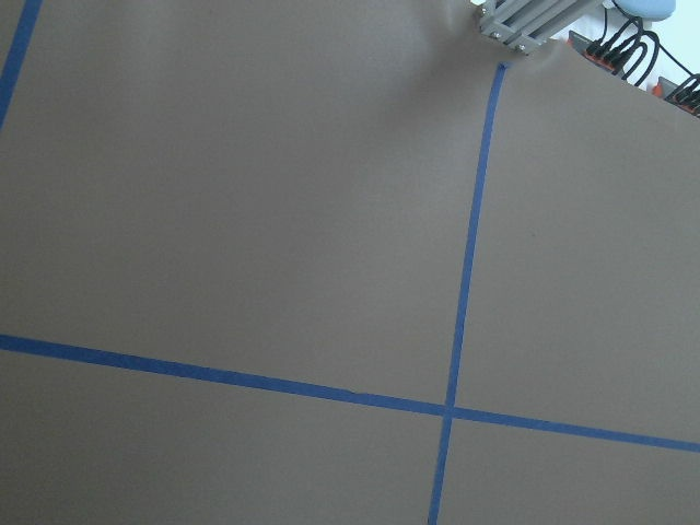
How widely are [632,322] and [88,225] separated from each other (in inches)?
21.45

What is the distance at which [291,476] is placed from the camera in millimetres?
405

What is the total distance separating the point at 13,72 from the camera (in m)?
0.356

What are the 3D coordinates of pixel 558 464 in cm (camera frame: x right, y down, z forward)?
(20.7, 19.8, 50.6)

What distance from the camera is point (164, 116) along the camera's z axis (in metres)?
0.392

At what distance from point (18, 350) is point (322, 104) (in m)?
0.299

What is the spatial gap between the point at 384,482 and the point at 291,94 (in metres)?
0.340

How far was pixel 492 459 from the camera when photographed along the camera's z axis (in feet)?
1.567

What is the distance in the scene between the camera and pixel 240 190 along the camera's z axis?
0.410 meters

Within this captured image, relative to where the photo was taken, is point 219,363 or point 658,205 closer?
point 219,363

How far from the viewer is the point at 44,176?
358mm

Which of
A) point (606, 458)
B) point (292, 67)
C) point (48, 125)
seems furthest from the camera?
point (606, 458)

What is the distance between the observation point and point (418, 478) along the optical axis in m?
0.447

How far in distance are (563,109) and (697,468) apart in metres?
0.437

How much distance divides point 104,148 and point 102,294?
0.108 metres

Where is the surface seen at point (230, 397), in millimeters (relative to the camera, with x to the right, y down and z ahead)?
(-93, 102, 393)

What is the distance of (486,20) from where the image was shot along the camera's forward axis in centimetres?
49.8

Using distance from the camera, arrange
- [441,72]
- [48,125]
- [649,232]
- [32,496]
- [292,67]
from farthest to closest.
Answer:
[649,232]
[441,72]
[292,67]
[48,125]
[32,496]

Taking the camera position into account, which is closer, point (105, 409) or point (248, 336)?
point (105, 409)

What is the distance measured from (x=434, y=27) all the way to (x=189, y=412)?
41.1 centimetres

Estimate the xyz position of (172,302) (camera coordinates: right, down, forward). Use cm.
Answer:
(-13.4, 2.8, 38.3)

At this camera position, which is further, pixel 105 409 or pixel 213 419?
pixel 213 419

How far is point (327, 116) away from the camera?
44.3 centimetres
